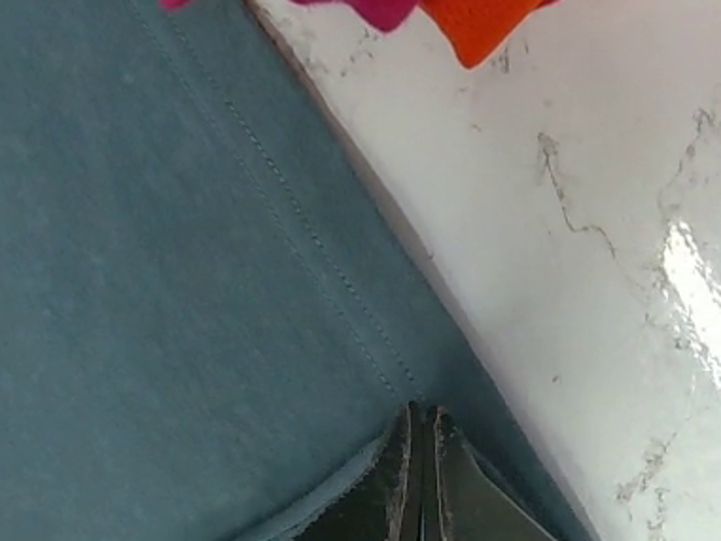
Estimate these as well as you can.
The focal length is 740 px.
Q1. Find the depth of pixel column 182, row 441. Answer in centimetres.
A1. 18.7 cm

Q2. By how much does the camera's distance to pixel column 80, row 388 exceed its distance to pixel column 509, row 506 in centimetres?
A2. 10.1 cm

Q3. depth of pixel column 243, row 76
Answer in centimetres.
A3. 17.0 cm

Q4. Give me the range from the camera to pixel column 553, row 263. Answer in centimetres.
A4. 15.5 cm

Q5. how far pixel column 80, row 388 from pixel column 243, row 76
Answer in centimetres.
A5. 8.9 cm

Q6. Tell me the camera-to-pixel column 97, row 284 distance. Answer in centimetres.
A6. 18.8 cm

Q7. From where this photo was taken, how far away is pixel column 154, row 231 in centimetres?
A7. 18.1 cm

